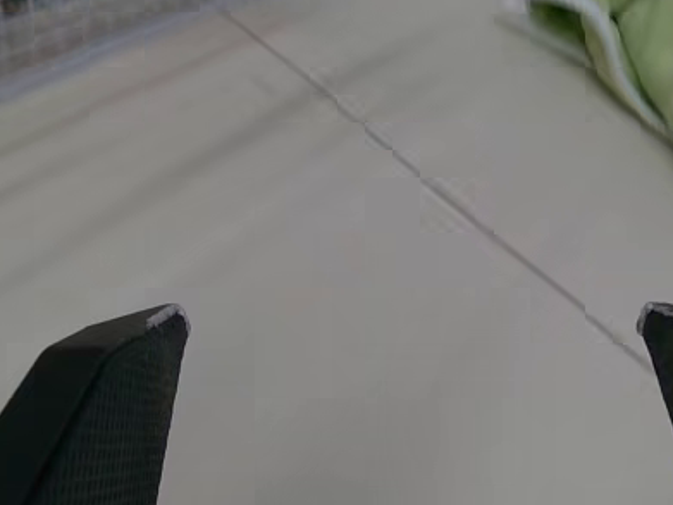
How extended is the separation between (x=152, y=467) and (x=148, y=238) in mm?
175

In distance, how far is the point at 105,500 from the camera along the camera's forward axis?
0.071 meters

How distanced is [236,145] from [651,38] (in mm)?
260

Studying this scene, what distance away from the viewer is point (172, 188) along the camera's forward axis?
27.0 centimetres

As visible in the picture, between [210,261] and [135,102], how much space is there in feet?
0.285

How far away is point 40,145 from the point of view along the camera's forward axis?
0.264 meters

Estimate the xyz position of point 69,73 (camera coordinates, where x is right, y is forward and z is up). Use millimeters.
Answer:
(-111, 288, 75)

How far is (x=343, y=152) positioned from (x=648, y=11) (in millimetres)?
228

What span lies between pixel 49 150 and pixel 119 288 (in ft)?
0.225

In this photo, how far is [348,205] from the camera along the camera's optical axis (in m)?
0.291

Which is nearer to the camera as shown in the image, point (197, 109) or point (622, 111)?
point (197, 109)

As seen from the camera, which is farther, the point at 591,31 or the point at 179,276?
the point at 591,31

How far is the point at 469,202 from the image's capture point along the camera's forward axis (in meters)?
0.313

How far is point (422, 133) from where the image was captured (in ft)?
1.096

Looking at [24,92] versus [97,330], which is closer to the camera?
[97,330]

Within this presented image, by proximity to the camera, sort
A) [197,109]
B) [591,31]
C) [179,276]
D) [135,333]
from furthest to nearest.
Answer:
[591,31], [197,109], [179,276], [135,333]

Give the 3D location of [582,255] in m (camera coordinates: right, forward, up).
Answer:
(0.117, 0.315, -0.002)

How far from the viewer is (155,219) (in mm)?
258

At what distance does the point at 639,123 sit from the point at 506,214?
14.3 cm

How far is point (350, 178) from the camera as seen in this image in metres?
0.302

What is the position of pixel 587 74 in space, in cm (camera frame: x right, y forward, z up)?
(15.6, 41.2, 11.0)

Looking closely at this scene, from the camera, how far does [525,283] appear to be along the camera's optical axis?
0.961 ft

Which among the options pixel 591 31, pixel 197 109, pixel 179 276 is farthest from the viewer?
pixel 591 31
